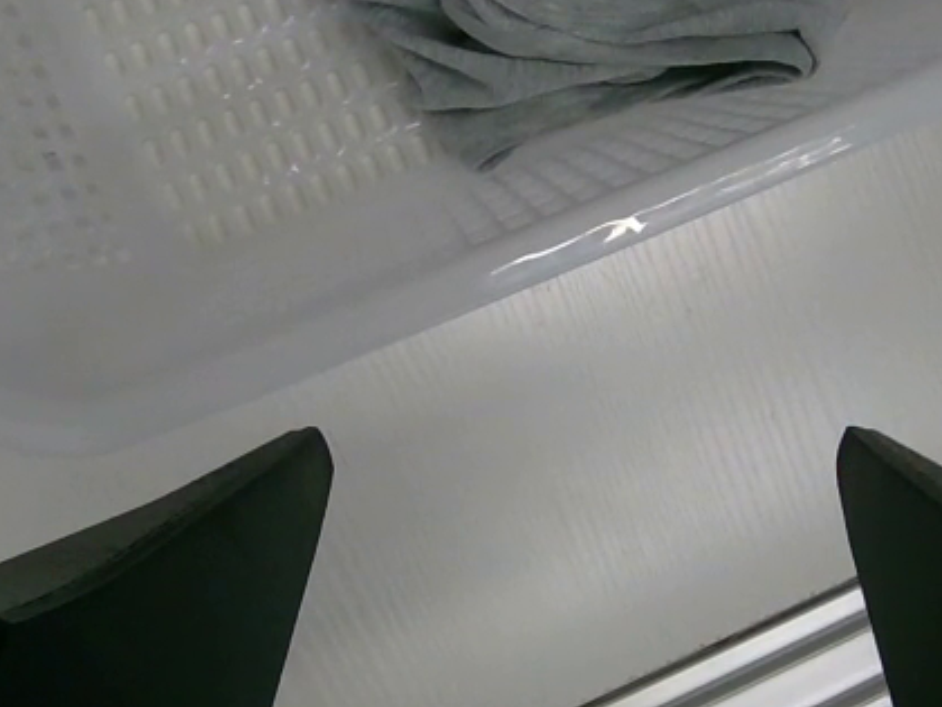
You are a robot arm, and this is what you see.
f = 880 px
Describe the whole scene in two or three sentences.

A translucent white plastic basket with a perforated pattern sits on a pale, faintly streaked surface, with a crumpled grey cloth inside it. Two dark gripper jaws reach in from the lower left and lower right. A silvery, grooved strip shows at the bottom right.

What lateral offset separates the white basket seen at x=765, y=171 from the gripper's fingertips? I need it in cm. Round it. Reply in plain English.

Laterally, the white basket seen at x=765, y=171 lies away from the gripper tips by 5 cm right.

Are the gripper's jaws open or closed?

Wide open

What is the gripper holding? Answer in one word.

Nothing

